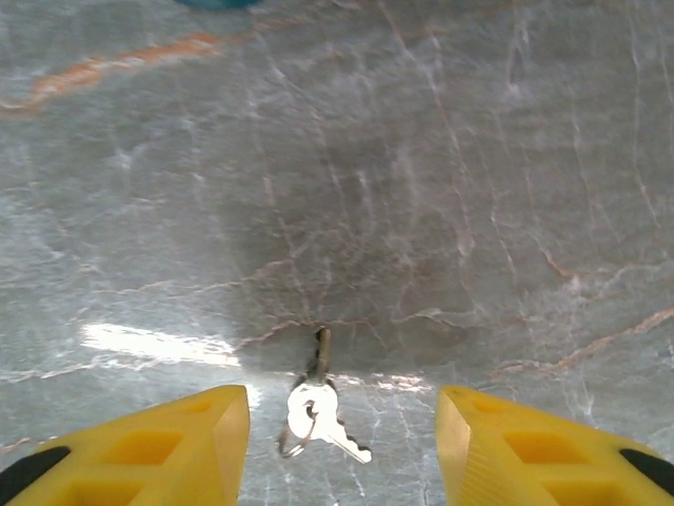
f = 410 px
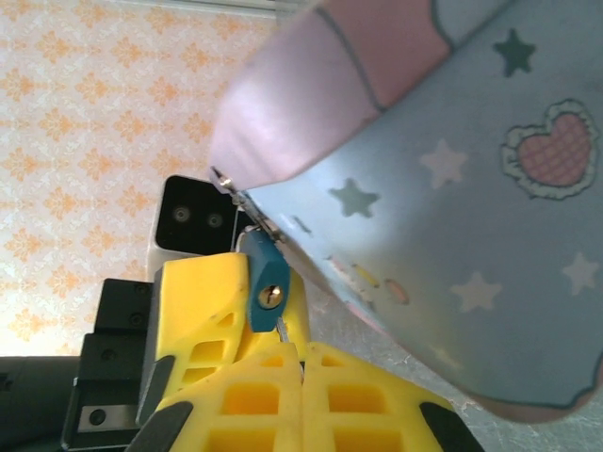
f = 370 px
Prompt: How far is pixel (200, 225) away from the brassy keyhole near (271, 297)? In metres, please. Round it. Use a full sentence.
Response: The brassy keyhole near (271, 297) lies at a distance from pixel (200, 225) of about 0.10 meters.

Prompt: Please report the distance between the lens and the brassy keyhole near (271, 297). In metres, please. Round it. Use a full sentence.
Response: The estimated depth of the brassy keyhole near (271, 297) from the camera is 0.11 meters.

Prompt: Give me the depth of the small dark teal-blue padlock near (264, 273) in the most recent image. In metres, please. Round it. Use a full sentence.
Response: From where the picture was taken, the small dark teal-blue padlock near (264, 273) in the most recent image is about 0.11 meters away.

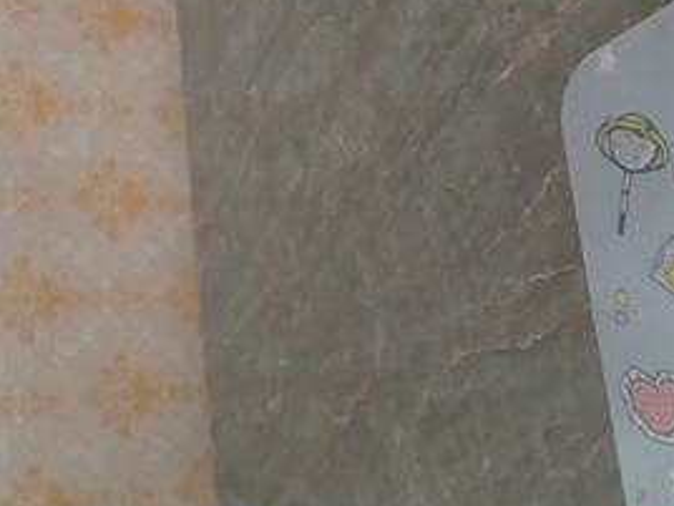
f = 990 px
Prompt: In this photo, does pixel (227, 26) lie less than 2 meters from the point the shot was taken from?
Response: yes

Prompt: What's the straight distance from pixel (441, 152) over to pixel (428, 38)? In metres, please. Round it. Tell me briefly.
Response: distance from pixel (441, 152) to pixel (428, 38) is roughly 0.05 meters

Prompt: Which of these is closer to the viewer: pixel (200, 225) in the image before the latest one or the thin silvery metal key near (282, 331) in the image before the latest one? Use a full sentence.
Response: Looking at pixel (200, 225) in the image before the latest one and the thin silvery metal key near (282, 331) in the image before the latest one, what sits nearer the lens is the thin silvery metal key near (282, 331) in the image before the latest one.

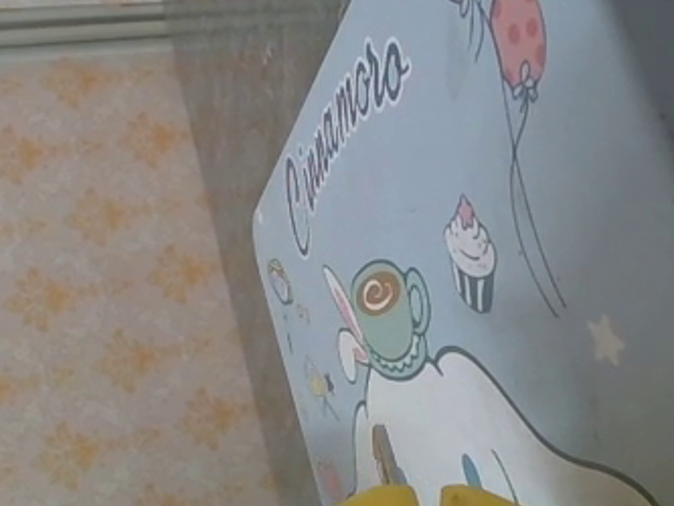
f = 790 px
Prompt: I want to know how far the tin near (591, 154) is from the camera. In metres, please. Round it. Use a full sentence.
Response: The range from the camera to the tin near (591, 154) is 0.08 meters.

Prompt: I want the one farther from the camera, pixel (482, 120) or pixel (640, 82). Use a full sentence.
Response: Of pixel (482, 120) and pixel (640, 82), the one farther from the camera is pixel (482, 120).

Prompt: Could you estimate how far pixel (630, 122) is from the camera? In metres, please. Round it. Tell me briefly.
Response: Pixel (630, 122) appears at a camera distance of 0.08 meters.

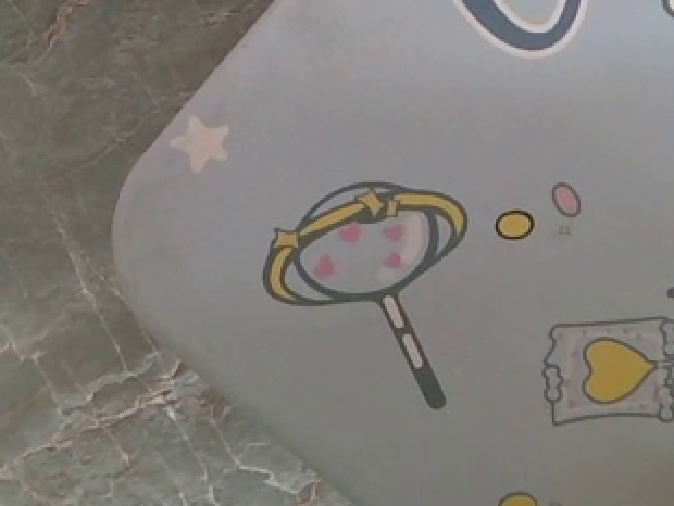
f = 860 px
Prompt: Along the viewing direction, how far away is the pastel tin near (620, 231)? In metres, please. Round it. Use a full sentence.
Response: From the lens, the pastel tin near (620, 231) is about 0.09 meters away.

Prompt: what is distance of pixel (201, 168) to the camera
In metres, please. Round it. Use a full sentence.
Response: By my estimate, pixel (201, 168) is 0.09 meters from the camera.

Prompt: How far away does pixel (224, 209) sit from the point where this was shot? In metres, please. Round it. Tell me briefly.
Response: The distance from the camera to pixel (224, 209) is 0.09 meters.

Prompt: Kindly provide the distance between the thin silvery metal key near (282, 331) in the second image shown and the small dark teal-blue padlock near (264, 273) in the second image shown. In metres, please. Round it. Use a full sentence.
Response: distance from the thin silvery metal key near (282, 331) in the second image shown to the small dark teal-blue padlock near (264, 273) in the second image shown is roughly 0.02 meters

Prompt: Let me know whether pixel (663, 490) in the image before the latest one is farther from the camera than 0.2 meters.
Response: no

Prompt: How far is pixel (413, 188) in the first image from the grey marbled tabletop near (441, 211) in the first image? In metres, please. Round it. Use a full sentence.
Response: The estimated distance from the grey marbled tabletop near (441, 211) in the first image to pixel (413, 188) in the first image is 0.01 meters.

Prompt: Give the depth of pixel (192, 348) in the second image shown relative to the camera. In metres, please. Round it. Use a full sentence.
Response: Pixel (192, 348) in the second image shown appears at a camera distance of 0.12 meters.

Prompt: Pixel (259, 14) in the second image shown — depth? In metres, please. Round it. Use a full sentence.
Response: The distance between the lens and pixel (259, 14) in the second image shown is 0.75 meters.

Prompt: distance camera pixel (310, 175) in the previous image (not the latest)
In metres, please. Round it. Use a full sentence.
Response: Pixel (310, 175) in the previous image (not the latest) is at a depth of 0.18 meters.

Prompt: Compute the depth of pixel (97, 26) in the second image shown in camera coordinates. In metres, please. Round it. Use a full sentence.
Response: Looking through the camera, pixel (97, 26) in the second image shown is about 0.68 meters away.

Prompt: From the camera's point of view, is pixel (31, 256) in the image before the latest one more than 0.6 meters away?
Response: yes

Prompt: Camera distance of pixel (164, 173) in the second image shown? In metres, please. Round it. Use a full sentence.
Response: The estimated depth of pixel (164, 173) in the second image shown from the camera is 0.71 meters.

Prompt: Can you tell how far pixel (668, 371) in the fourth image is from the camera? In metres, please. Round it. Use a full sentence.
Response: The depth of pixel (668, 371) in the fourth image is 0.08 meters.

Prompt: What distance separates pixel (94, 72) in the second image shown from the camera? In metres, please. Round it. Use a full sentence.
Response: Measured from the camera, pixel (94, 72) in the second image shown is 0.68 meters away.

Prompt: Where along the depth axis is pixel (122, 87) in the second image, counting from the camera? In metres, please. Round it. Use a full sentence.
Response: From the lens, pixel (122, 87) in the second image is about 0.69 meters away.

